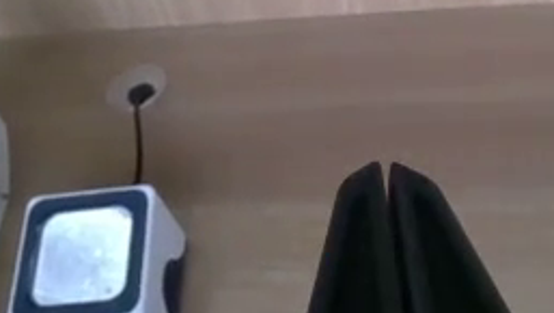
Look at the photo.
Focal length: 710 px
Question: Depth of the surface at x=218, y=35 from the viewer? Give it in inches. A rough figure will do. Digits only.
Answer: 27

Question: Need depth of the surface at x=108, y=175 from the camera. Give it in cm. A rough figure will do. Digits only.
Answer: 59

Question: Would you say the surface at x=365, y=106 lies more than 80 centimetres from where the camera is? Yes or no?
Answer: no

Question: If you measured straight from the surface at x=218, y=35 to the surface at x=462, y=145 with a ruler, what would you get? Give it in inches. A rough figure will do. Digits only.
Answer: 10

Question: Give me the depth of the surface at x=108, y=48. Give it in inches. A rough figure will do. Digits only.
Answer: 27

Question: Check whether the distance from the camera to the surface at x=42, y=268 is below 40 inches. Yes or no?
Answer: yes

